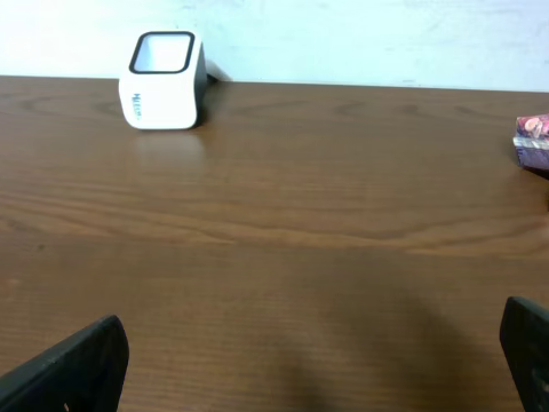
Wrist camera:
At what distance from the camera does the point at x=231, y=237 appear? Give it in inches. Roughly 12.7 in.
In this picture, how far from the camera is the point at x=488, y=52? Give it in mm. Maybe 504 mm.
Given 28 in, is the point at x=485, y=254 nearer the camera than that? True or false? true
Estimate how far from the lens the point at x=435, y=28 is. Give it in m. Its depth is about 0.491 m.
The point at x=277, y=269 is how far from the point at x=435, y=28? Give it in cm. Just about 41.8 cm.
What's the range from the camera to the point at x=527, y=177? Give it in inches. I'd estimate 14.3 in.
